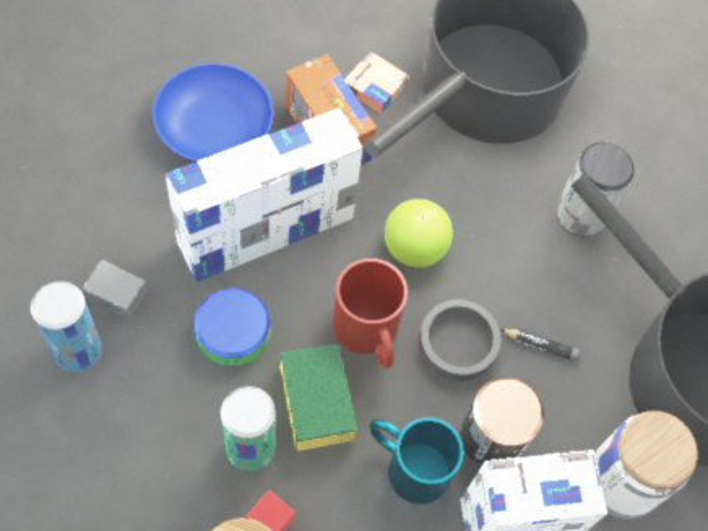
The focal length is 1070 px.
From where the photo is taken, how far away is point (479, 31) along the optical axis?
145.7cm

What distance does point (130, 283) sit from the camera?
123.2 cm

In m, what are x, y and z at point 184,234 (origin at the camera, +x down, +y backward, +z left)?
(-0.035, -1.198, 0.189)

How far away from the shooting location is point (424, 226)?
123.9 centimetres

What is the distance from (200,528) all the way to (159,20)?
67.8 cm

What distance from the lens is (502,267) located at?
51.40 inches

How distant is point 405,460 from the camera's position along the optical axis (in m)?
1.188

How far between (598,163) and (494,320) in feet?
0.723

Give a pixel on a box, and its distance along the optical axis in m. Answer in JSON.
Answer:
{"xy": [531, 502], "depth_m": 1.020}

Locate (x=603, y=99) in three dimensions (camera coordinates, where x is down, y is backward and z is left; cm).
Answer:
(-22.3, -142.6, -33.6)

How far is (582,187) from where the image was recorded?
1.198 m

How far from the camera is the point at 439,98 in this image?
126.0 cm

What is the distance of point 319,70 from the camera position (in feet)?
4.335

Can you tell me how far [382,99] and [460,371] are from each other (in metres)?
0.380

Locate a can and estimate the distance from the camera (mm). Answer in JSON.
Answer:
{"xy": [604, 177], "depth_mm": 1228}
